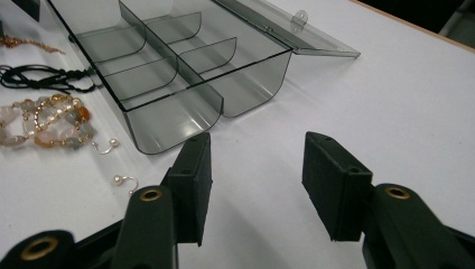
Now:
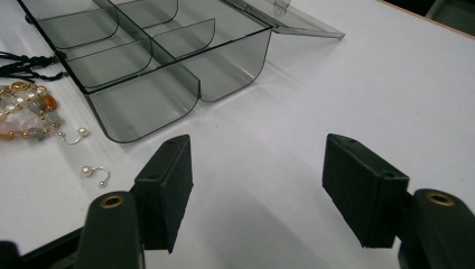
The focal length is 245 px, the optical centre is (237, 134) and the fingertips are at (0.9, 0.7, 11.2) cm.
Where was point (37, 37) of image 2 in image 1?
[72, 51]
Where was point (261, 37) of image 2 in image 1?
[282, 59]
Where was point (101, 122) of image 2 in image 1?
[134, 136]
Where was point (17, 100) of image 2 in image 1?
[56, 111]
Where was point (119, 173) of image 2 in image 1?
[146, 183]
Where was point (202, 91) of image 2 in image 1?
[224, 108]
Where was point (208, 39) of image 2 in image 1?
[229, 56]
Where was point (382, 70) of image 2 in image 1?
[397, 89]
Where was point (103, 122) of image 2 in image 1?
[135, 136]
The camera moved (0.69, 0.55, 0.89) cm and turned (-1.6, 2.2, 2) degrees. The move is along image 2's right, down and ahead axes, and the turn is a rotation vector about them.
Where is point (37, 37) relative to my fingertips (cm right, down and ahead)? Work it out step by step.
In image 1: (72, 51)
Lens distortion: small
With the camera's turn undone = (72, 51) rotated by (1.6, -2.2, -2) degrees = (53, 47)
Parallax in x = 53 - 37 = 16 px
Pixels from centre = 53 - 237 = -184 px
Depth = (focal length × move right - pixels from centre × move ahead) / parallax = (245 × 0.69 - (-184) × 0.89) / 16 = (169.05 - (-163.76)) / 16 = 332.81 / 16 = 20.8 cm
Right of the camera ≈ -17.2 cm
Down from the camera ≈ -8.3 cm
Offset = (right, down, depth) - fingertips = (-17.2, -8.3, 20.8) - (0.9, 0.7, 11.2) = (-18.1, -9.0, 9.6) cm
If I closed now, would that point be between the fingertips? no
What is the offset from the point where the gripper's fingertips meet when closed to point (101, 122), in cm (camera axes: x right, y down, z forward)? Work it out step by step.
In image 1: (134, 136)
Lens distortion: small
With the camera's turn undone = (134, 136) rotated by (1.6, -2.2, -2) degrees = (123, 133)
Parallax in x = 123 - 101 = 22 px
Pixels from centre = 123 - 237 = -114 px
Depth = (focal length × move right - pixels from centre × move ahead) / parallax = (245 × 0.69 - (-114) × 0.89) / 22 = (169.05 - (-101.46)) / 22 = 270.51 / 22 = 12.3 cm
Right of the camera = (x - centre x) × depth / focal length = (101 - 237) × 12.3 / 245 = -6.8 cm
Down from the camera = (y - centre y) × depth / focal length = (122 - 134) × 12.3 / 245 = -0.6 cm
Offset = (right, down, depth) - fingertips = (-6.8, -0.6, 12.3) - (0.9, 0.7, 11.2) = (-7.7, -1.3, 1.1) cm
If I closed now, would that point be between the fingertips? no
